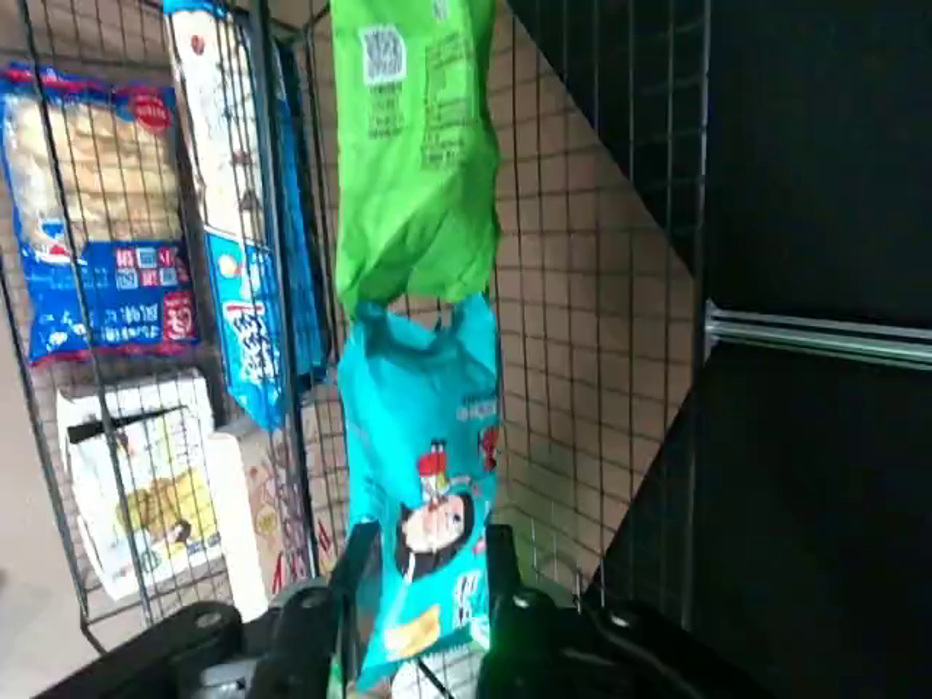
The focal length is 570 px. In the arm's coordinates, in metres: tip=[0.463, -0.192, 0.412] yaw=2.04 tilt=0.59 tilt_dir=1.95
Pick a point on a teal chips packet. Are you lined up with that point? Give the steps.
Teal chips packet: pixel (423, 481)
Spot straight below the gripper: (409, 527)
Offset right in the picture ≈ 0.004 m
Offset up in the picture ≈ 0.015 m
Picture right, in the arm's axes = (cos(yaw), sin(yaw)) = (cos(2.04), sin(2.04)) = (-0.452, 0.892)
Picture up, in the arm's axes = (-sin(yaw), cos(yaw)) = (-0.892, -0.452)
Move = offset right * picture right + offset up * picture up = 0.004 * (-0.452, 0.892) + 0.015 * (-0.892, -0.452) = (-0.015, -0.003) m
Goal = tip + move = (0.463, -0.192) + (-0.015, -0.003) = (0.448, -0.195) m
Distance to move = sqrt((-0.015)^2 + (-0.003)^2) = 0.015 m
Lined up (within 0.02 m)? 0.015 < 0.02, so yes
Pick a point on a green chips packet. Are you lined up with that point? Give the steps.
Green chips packet: pixel (417, 146)
Spot straight below the gripper: (409, 527)
Offset right in the picture ≈ 0.009 m
Offset up in the picture ≈ 0.111 m
Picture right, in the arm's axes = (cos(yaw), sin(yaw)) = (cos(2.04), sin(2.04)) = (-0.452, 0.892)
Picture up, in the arm's axes = (-sin(yaw), cos(yaw)) = (-0.892, -0.452)
Move = offset right * picture right + offset up * picture up = 0.009 * (-0.452, 0.892) + 0.111 * (-0.892, -0.452) = (-0.103, -0.042) m
Goal = tip + move = (0.463, -0.192) + (-0.103, -0.042) = (0.360, -0.234) m
Distance to move = sqrt((-0.103)^2 + (-0.042)^2) = 0.111 m
Lined up (within 0.02 m)? 0.111 >= 0.02, so no
